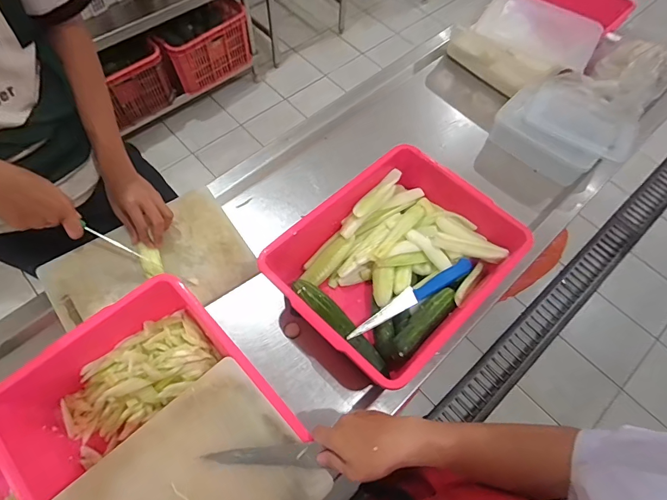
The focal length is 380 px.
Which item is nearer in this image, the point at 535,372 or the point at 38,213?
the point at 38,213

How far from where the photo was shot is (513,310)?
164.6cm

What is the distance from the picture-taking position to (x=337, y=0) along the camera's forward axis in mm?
2360

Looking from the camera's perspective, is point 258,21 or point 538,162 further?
point 258,21

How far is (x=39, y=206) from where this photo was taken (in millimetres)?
589

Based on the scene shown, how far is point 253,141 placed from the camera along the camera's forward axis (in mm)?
2022

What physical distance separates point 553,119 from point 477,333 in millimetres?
945

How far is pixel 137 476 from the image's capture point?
0.468 meters

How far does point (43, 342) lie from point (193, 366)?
34.8 centimetres

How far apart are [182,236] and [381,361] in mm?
459

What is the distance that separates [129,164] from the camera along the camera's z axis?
2.412 ft

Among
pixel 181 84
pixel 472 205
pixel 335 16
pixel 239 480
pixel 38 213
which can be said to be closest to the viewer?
pixel 239 480

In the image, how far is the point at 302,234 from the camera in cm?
67.6

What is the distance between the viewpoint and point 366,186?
2.469 feet

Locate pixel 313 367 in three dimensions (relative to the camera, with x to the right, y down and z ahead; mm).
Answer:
(-36, 213, 678)

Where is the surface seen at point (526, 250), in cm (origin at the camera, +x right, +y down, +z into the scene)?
(33.7, 0.2, 66.7)

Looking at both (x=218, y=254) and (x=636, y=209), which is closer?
(x=218, y=254)

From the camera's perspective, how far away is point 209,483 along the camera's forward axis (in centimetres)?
46.8

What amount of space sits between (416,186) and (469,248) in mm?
173

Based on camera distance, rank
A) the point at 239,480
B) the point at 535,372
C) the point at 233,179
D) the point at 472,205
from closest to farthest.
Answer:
the point at 239,480 → the point at 472,205 → the point at 233,179 → the point at 535,372

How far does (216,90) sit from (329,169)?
1624 millimetres

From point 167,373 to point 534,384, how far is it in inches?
62.26

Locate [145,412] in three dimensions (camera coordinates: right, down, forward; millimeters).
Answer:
(-304, 264, 603)
